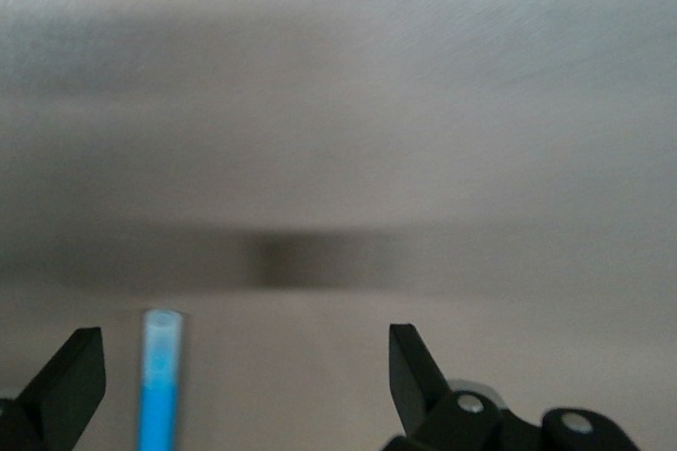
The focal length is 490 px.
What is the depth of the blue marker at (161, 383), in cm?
22.4
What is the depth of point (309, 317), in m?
0.221
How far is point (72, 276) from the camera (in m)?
0.221
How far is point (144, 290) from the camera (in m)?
0.221
